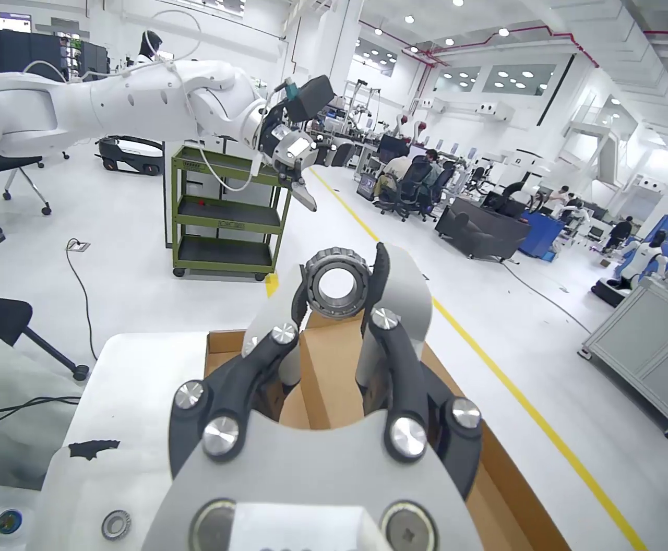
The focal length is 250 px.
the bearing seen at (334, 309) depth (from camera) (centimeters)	12.9
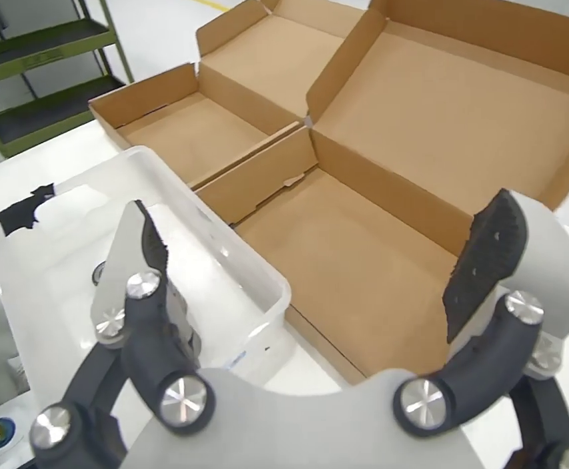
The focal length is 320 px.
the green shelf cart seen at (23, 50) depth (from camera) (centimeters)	123.3
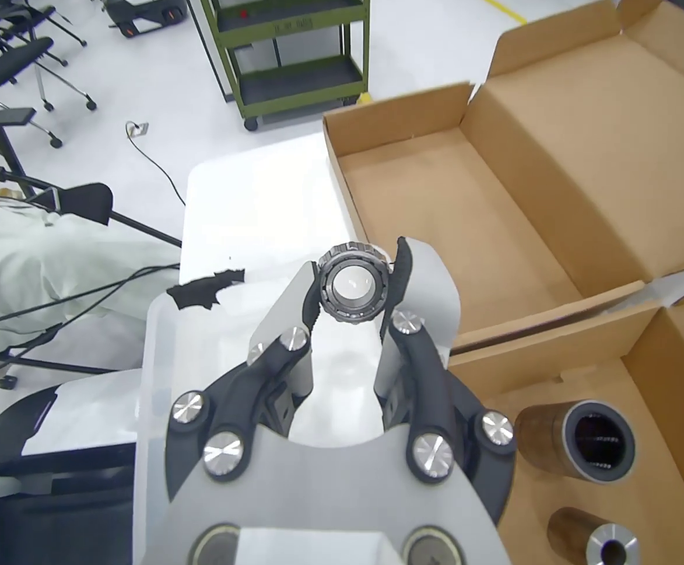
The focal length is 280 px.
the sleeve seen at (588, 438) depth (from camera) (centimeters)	18.8
